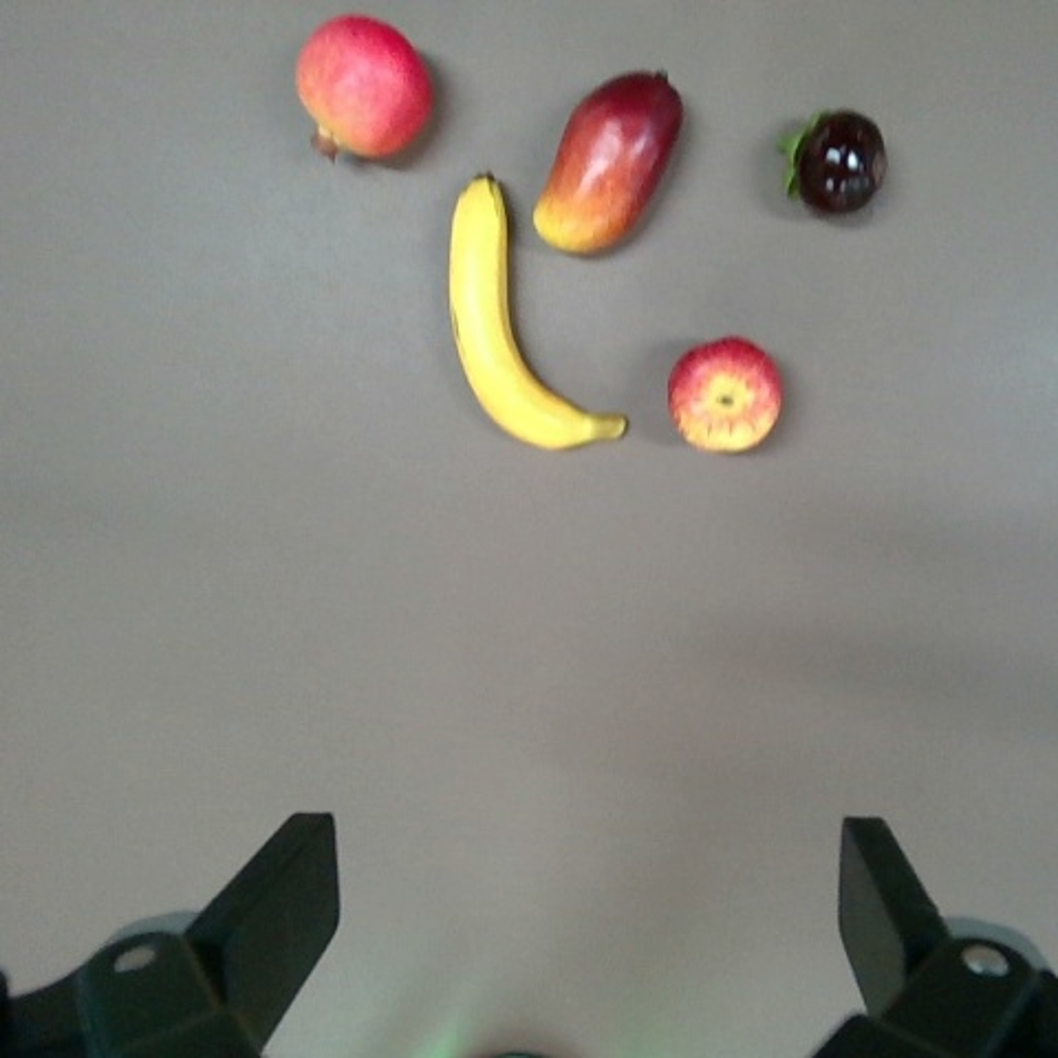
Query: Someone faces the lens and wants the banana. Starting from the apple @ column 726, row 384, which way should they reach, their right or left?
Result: Right
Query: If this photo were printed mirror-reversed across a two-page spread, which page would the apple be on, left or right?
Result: Left
